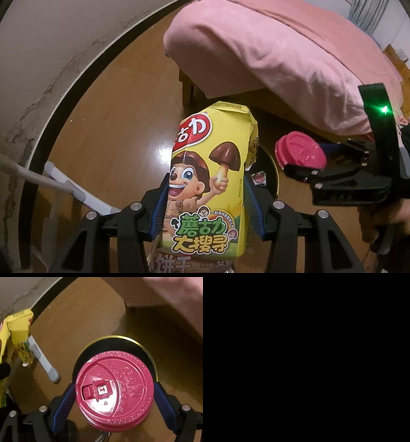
How do point (129,335) and point (30,314) compare, which is closer to the camera?
point (30,314)
Measure the straight-line distance from the pink-lidded cup at pixel (115,392) to point (200,304). [centimetres] Number only.
23.3
How far does point (161,298) lie from the point of view of this shot in centimetres? Number only.
22.5
